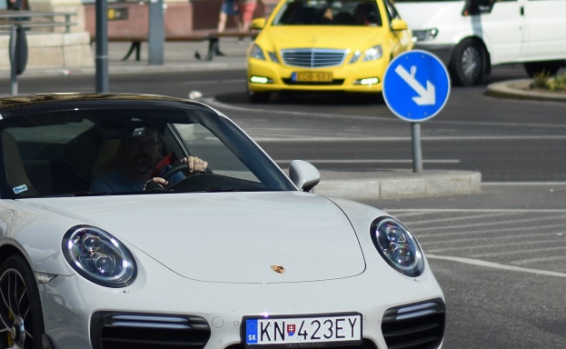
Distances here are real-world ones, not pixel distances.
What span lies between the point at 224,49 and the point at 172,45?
94.3 inches

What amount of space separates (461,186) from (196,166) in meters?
8.54

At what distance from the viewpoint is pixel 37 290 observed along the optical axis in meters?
7.35

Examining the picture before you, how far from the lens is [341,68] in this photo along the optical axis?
1080 inches

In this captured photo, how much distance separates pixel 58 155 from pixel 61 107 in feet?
0.94

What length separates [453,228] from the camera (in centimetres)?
1420

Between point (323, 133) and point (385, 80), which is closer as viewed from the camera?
point (385, 80)

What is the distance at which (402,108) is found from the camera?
16586mm

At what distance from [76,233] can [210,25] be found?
41353 mm

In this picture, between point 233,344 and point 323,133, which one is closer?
point 233,344

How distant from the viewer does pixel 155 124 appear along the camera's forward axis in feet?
28.0

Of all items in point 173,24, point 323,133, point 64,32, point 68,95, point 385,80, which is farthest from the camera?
point 173,24

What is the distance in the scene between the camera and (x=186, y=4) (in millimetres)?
47171

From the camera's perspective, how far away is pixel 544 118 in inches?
1001

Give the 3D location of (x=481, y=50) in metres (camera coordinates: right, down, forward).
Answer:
(3.18, -1.98, 31.91)

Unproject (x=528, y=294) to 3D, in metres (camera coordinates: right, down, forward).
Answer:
(1.35, 0.66, 11.05)

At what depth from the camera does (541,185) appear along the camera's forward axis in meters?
17.4

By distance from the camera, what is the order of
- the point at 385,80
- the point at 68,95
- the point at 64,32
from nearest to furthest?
the point at 68,95 < the point at 385,80 < the point at 64,32

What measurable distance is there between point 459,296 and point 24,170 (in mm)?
3491

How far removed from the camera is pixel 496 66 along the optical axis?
38.6 meters

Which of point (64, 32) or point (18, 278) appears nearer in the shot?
point (18, 278)

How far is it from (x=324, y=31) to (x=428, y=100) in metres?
11.4

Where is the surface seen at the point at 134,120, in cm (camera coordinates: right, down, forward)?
(-63, -23, 850)
